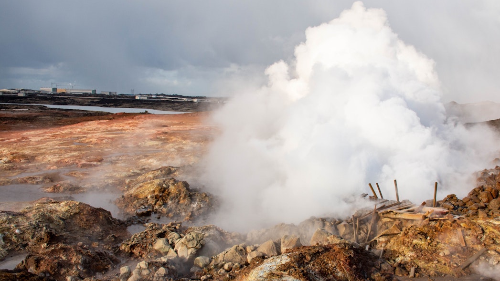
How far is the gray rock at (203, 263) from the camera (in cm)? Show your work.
Edge pixels: (193, 262), (210, 262)
Actual size ≈ 36.1 cm
Size in pixels = 210 - 193 = 17 px
Focal length ≈ 350 px
Distance = focal length × actual size / size in pixels = 350 × 36.1 / 17 = 743.2 cm
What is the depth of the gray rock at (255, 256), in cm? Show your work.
Edge pixels: (247, 262), (263, 254)
Actual size ≈ 37.8 cm
Size in pixels = √((263 - 247)² + (262 - 254)²) = 18 px
Distance = focal length × actual size / size in pixels = 350 × 37.8 / 18 = 735.0 cm
